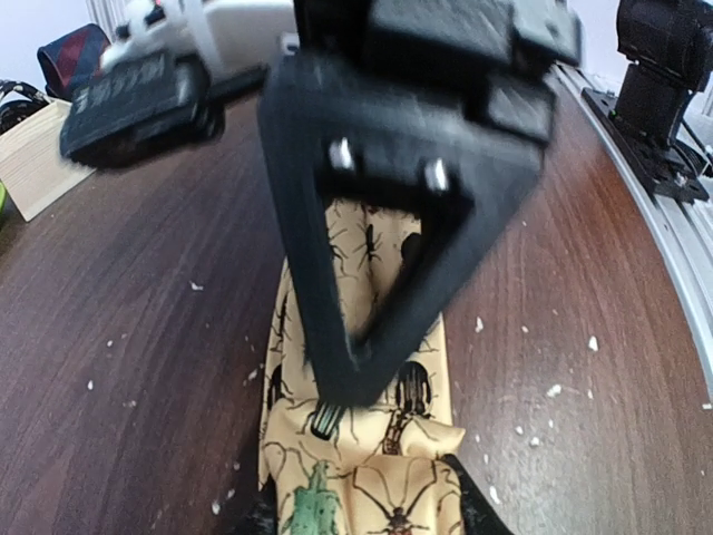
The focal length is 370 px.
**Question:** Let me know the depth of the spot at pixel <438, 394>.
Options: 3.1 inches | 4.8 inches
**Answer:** 4.8 inches

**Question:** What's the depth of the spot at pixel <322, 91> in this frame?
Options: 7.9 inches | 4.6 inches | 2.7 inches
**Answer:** 2.7 inches

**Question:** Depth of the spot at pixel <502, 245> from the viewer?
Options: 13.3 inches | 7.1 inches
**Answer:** 7.1 inches

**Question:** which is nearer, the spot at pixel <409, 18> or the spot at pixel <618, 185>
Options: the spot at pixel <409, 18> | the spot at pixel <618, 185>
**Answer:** the spot at pixel <409, 18>

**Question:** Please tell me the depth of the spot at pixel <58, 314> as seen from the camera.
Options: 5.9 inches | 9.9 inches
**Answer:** 5.9 inches

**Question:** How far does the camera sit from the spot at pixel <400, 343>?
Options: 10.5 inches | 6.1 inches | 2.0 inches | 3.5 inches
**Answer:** 3.5 inches

